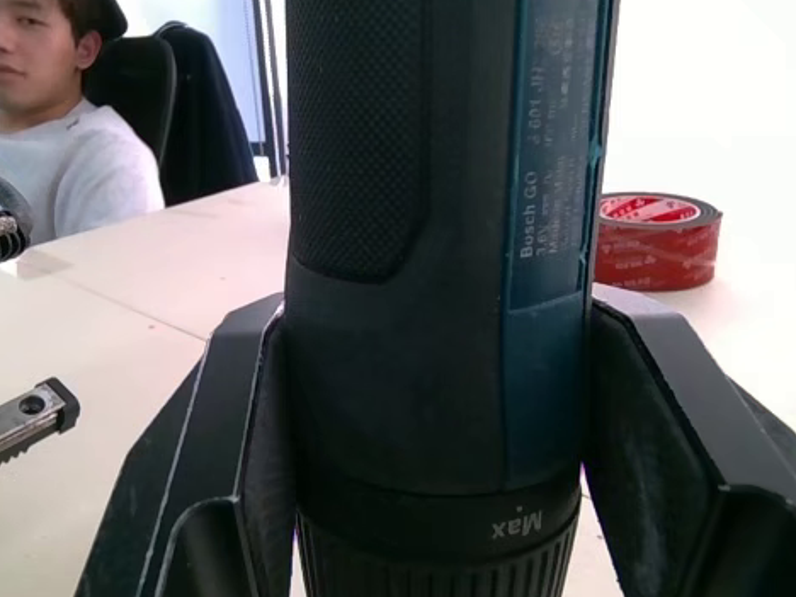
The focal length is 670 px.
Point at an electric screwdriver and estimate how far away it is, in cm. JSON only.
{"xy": [449, 9], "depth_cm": 6.1}
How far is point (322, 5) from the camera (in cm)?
6.6
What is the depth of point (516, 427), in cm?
7.3
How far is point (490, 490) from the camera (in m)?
0.075
